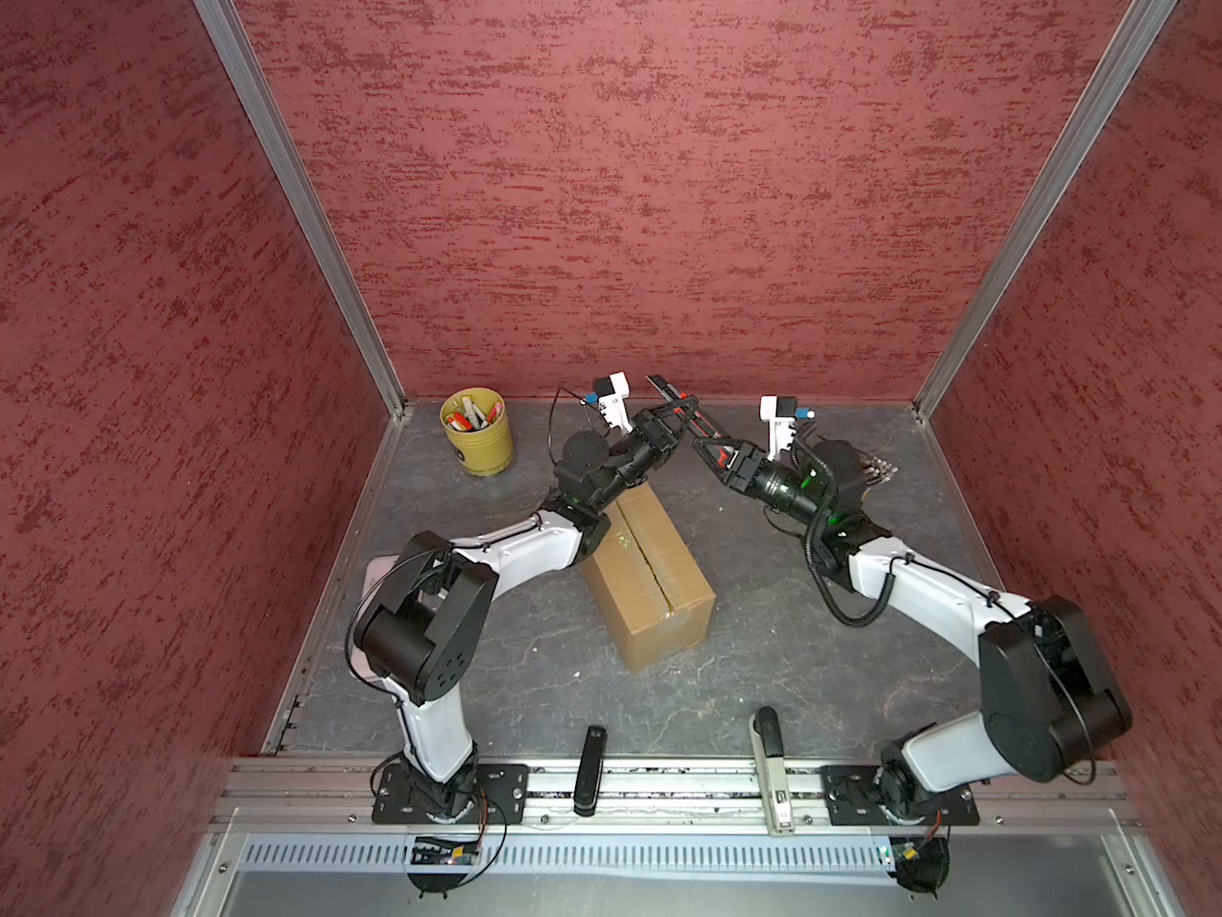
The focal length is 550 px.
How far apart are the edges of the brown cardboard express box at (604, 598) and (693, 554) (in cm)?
14.5
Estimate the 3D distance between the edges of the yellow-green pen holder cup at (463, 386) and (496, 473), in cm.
17.4
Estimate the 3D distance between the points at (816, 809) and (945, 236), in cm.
93.4
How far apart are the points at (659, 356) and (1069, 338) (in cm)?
69.9
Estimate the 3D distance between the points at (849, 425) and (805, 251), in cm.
40.6
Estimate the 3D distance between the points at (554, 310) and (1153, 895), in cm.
122.9
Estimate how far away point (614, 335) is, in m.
1.119
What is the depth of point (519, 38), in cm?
73.2
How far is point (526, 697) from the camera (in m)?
0.840
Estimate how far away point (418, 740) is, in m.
0.579
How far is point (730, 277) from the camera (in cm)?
101.4
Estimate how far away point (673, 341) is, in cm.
113.6
